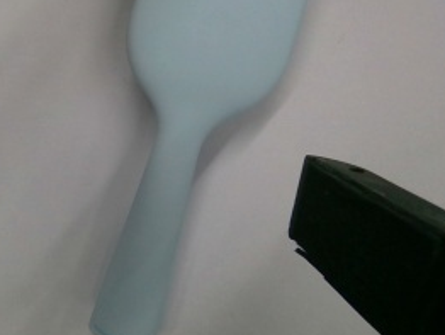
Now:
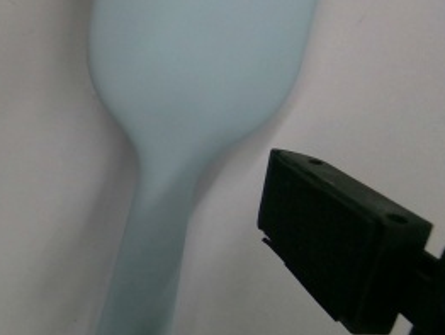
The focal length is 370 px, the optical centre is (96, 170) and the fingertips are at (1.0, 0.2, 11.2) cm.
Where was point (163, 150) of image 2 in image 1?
[179, 116]
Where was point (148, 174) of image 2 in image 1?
[165, 135]
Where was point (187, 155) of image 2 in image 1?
[197, 122]
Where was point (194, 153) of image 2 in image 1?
[203, 121]
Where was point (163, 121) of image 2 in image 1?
[181, 92]
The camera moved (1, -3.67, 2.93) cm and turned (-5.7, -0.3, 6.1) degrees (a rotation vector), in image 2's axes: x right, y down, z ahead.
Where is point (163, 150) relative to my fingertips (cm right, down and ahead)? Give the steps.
Match in image 1: (179, 116)
Lens distortion: small
Without the rotation = (179, 116) rotated by (5.7, 0.3, -6.1) degrees = (174, 69)
Disparity in y = 69 - 150 = -81 px
Pixels from centre = 69 - 170 = -101 px
Depth = (focal length * move down - pixels from centre * move ahead) / disparity = (370 * (-3.67) - (-101) * 2.93) / (-81) = (-1357.9 - (-295.93)) / (-81) = -1061.97 / (-81) = 13.1 cm
Right of the camera = (x - centre x) * depth / focal length = (163 - 96) * 13.1 / 370 = 2.4 cm
Down from the camera = (y - centre y) * depth / focal length = (150 - 170) * 13.1 / 370 = -0.7 cm
From the fingertips = (right, down, depth) - fingertips = (2.4, -0.7, 13.1) - (1.0, 0.2, 11.2) = (1.4, -0.9, 1.9) cm
Between the fingers? no
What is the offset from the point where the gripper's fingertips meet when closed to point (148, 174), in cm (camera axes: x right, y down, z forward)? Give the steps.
Match in image 1: (165, 135)
Lens distortion: small
Without the rotation = (165, 135) rotated by (5.7, 0.3, -6.1) degrees = (162, 90)
Disparity in y = 90 - 174 = -84 px
Pixels from centre = 90 - 170 = -80 px
Depth = (focal length * move down - pixels from centre * move ahead) / disparity = (370 * (-3.67) - (-80) * 2.93) / (-84) = (-1357.9 - (-234.4)) / (-84) = -1123.5 / (-84) = 13.4 cm
Right of the camera = (x - centre x) * depth / focal length = (148 - 96) * 13.4 / 370 = 1.9 cm
Down from the camera = (y - centre y) * depth / focal length = (174 - 170) * 13.4 / 370 = 0.1 cm
From the fingertips = (right, down, depth) - fingertips = (1.9, 0.1, 13.4) - (1.0, 0.2, 11.2) = (0.9, -0.1, 2.2) cm
Between the fingers? no
